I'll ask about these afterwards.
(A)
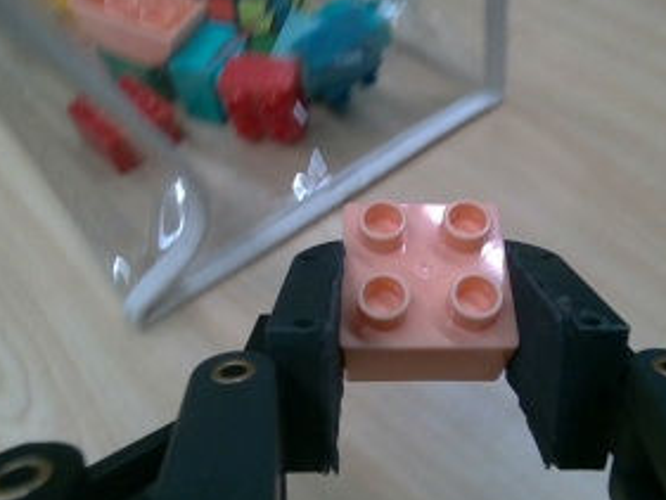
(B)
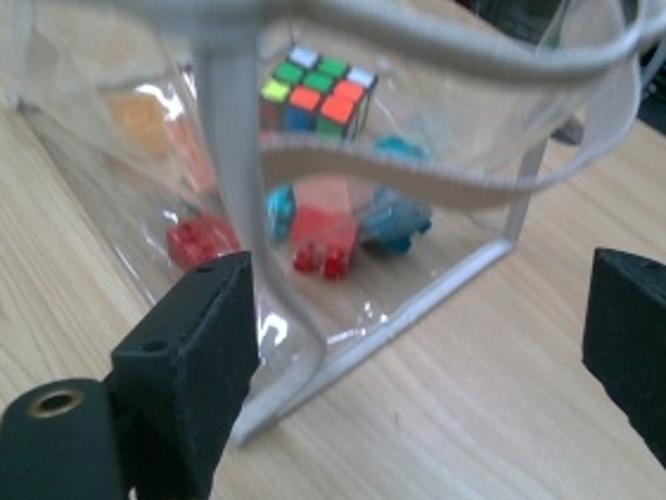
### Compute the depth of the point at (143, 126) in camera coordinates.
About 32.9cm.

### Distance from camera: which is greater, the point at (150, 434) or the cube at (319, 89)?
The cube at (319, 89).

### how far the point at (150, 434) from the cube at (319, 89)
About 24.7cm.

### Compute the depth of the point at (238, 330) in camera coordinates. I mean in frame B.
About 8.8cm.

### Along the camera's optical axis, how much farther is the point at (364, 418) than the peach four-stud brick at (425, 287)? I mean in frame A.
About 7.6cm.

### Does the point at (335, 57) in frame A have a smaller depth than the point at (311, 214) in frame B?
Yes.

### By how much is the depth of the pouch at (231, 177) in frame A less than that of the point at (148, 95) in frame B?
11.7cm.

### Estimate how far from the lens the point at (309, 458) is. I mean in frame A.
About 7.5cm.

